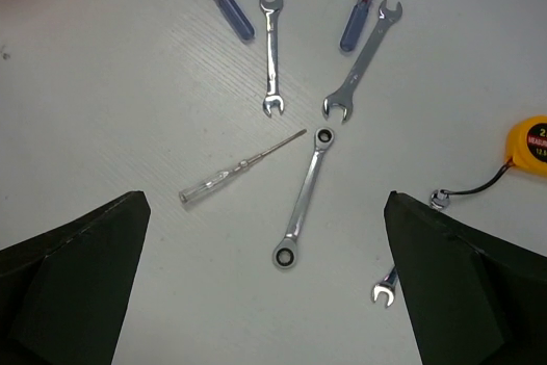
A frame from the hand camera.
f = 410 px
If the gripper were lined up over the small wrench at <384, 289> but meant to reach the yellow tape measure at <540, 147>, which way should it shift in the image, left or right?
=> Right.
Suppose you trimmed away the left half of the picture. Would most of the yellow tape measure at <540, 147> remain?
=> Yes.
Which side of the photo, bottom or top, should a crop start from so that the small wrench at <384, 289> disappears before the yellow tape measure at <540, 147>?
=> Bottom.
